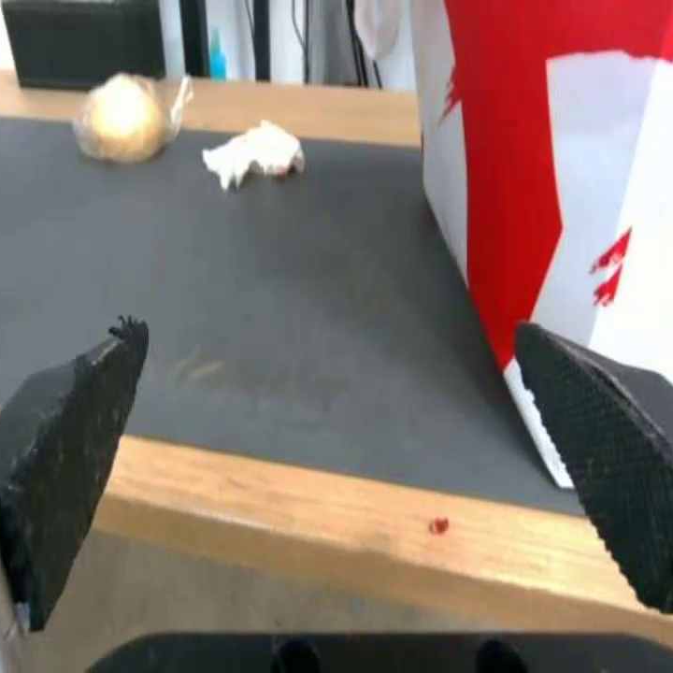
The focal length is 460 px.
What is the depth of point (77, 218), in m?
0.410
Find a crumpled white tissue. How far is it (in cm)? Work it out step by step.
Pixel: (253, 154)
Edges: (205, 165), (299, 141)
Apparent size = sqrt((299 - 205)^2 + (165 - 141)^2) = 97 px
Physical size: about 10.2 cm
Depth = focal length * physical size / apparent size = 460 * 10.2 / 97 = 48.4 cm
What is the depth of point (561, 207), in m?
0.184
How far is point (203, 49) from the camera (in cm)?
94.7
